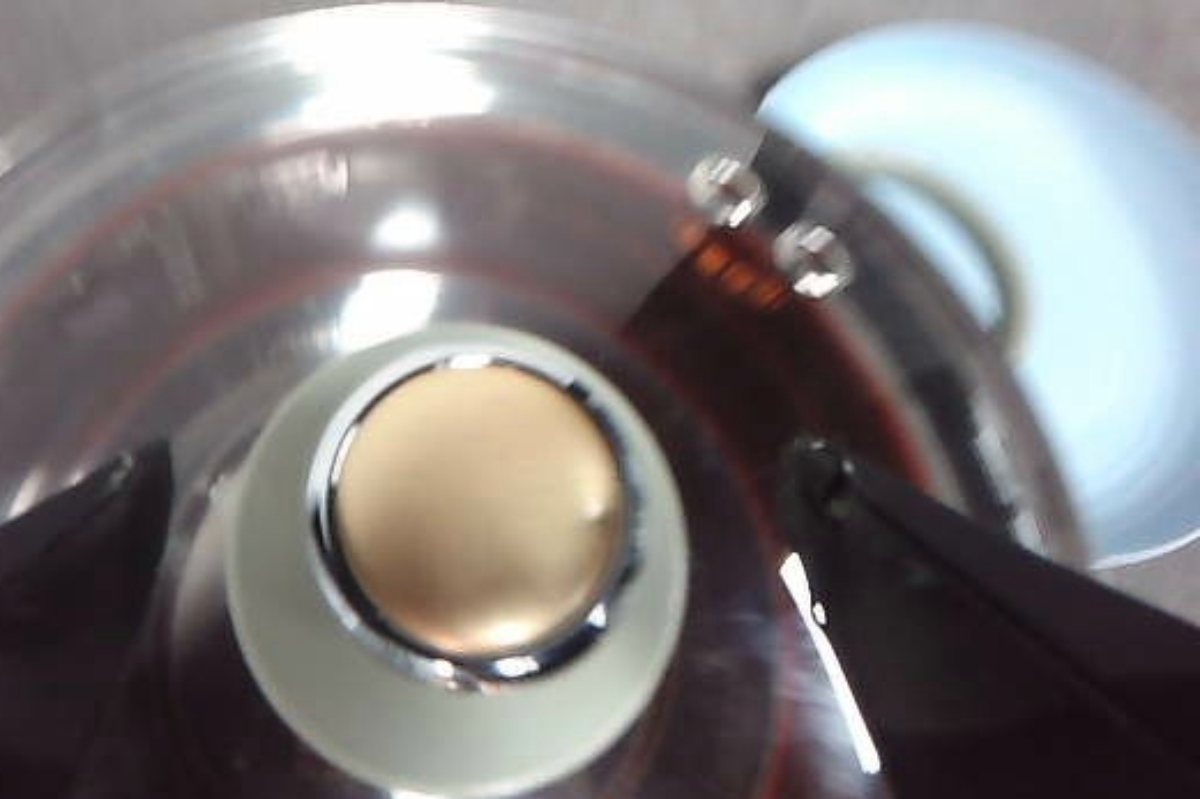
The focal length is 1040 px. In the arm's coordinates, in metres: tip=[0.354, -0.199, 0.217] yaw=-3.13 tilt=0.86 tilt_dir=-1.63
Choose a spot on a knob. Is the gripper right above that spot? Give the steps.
Knob: pixel (459, 562)
Going straight down, the gripper lands at: (473, 494)
Gap right in the image ≈ -0.002 m
Gap up in the image ≈ -0.009 m
Image right, in the arm's axes = (cos(yaw), sin(yaw)) = (cos(-3.13), sin(-3.13)) = (-1.000, -0.012)
Image up, in the arm's axes = (-sin(yaw), cos(yaw)) = (0.012, -1.000)
Move = gap right * image right + gap up * image up = -0.002 * (-1.000, -0.012) + (-0.009) * (0.012, -1.000) = (0.002, 0.009) m
Target = tip + move = (0.354, -0.199) + (0.002, 0.009) = (0.356, -0.190) m
Length of the move = sqrt(0.002^2 + 0.009^2) = 0.009 m
Lined up (within 0.02 m)? 0.009 < 0.02, so yes
